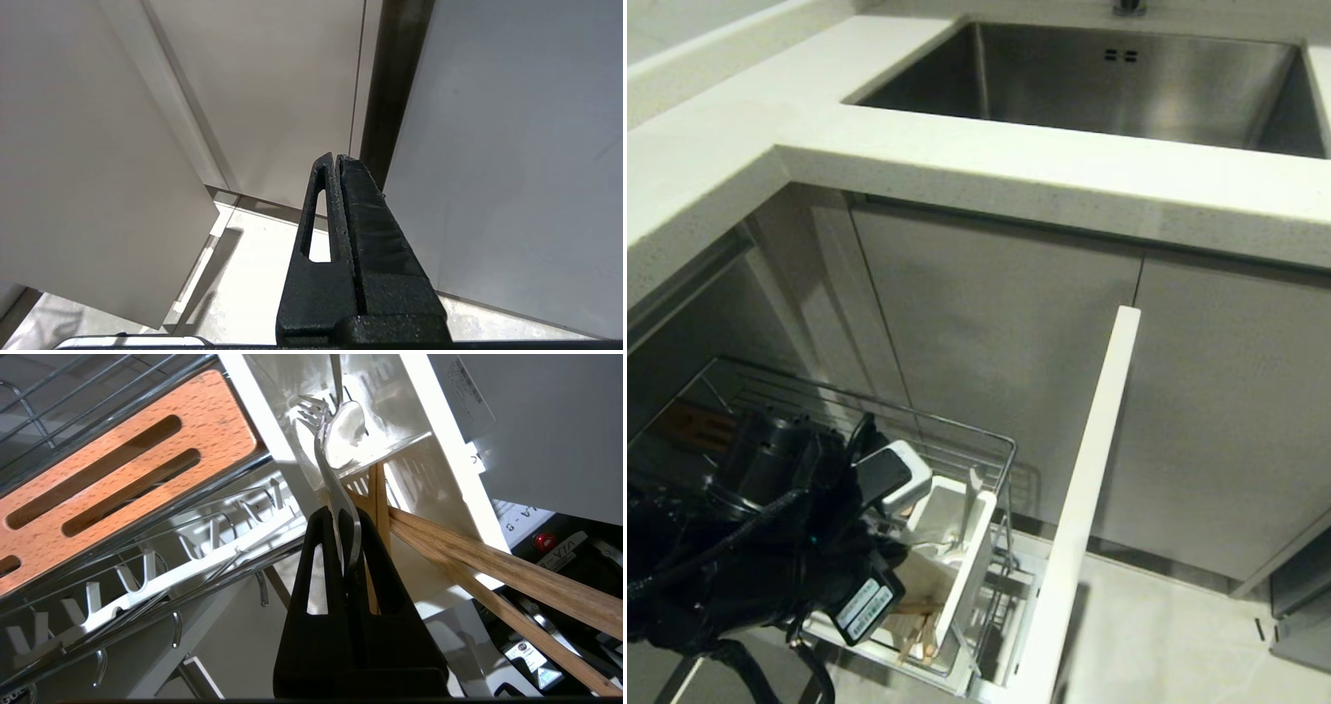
> Please give distance of point (461,552) from point (317,528). Give it in cm.
6.4 centimetres
> For this image, determine the depth of point (317,528). Give it in cm.
11.7 centimetres
> Range to point (461,552)? Give it in cm.
13.3 centimetres
